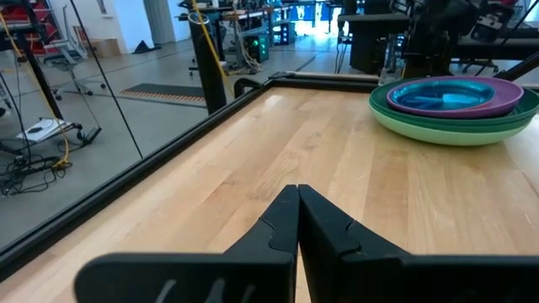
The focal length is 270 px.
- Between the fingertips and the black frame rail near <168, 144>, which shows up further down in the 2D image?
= the fingertips
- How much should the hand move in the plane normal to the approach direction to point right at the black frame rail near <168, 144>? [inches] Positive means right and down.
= (-7.2, 3.3)
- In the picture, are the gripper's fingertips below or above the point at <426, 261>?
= above
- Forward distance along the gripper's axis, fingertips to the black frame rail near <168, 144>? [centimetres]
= 33.5
